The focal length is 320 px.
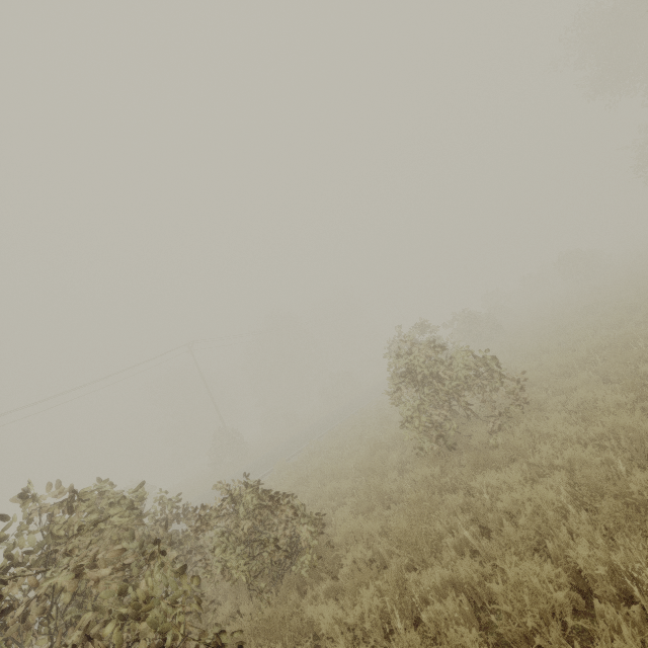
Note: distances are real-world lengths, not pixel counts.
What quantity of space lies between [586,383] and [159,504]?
10172mm

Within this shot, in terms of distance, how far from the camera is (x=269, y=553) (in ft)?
17.6

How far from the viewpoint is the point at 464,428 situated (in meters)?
7.99

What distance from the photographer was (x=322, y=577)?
5664mm

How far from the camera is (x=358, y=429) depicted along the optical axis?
49.0 feet

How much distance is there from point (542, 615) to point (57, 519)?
5.92 m

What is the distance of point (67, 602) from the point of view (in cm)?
411

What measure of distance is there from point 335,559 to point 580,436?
4752mm

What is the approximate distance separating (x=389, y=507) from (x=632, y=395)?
5.09 metres

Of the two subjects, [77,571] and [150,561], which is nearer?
[77,571]

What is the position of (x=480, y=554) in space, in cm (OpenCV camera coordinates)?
(220, 324, 455)

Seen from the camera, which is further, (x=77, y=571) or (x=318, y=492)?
(x=318, y=492)

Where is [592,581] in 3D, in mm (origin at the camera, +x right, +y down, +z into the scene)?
(2641, 2532, 3184)

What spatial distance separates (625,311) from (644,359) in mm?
5310

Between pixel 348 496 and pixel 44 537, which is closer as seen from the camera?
pixel 44 537

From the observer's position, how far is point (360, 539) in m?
5.55

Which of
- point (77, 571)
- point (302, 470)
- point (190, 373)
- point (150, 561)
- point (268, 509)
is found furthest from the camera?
point (190, 373)

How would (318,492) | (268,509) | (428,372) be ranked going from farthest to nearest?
(318,492), (428,372), (268,509)

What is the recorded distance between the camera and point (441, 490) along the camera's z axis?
6.38 m

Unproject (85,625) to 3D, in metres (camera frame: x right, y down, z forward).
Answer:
(-2.54, 3.21, 3.45)

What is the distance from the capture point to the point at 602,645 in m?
2.59

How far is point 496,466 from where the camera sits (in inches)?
242
